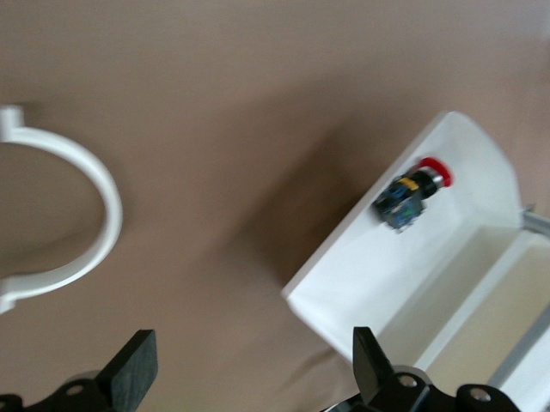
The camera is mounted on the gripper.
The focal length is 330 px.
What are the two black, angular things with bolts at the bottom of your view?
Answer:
My gripper's fingers.
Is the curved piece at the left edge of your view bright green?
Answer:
No, it's white.
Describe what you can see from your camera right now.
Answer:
I'm looking at a plain brownish surface with a white, open-topped container on the right and a curved, pale piece at the left edge. Inside the container is a small red, black and yellow part with some blue on it. My two dark gripper fingers show along the bottom.
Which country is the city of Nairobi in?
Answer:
Kenya.
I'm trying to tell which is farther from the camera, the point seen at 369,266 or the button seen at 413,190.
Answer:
The point seen at 369,266.
